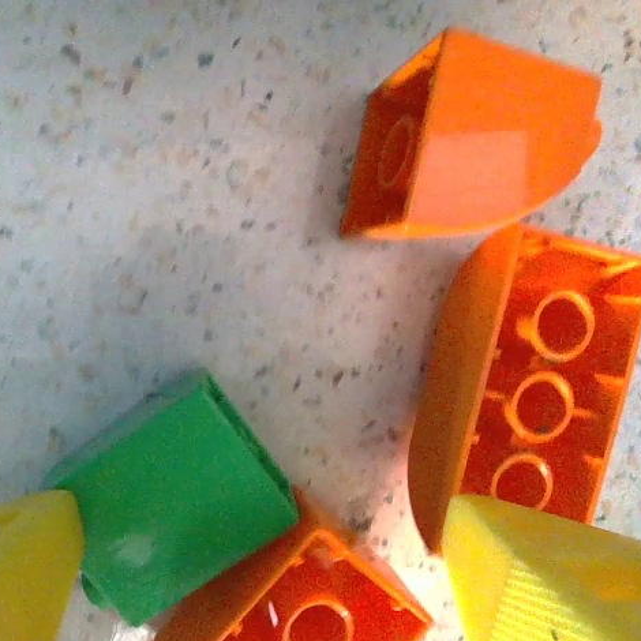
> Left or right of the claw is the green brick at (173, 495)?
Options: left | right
left
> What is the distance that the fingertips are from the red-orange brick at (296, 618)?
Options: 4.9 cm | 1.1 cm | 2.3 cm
2.3 cm
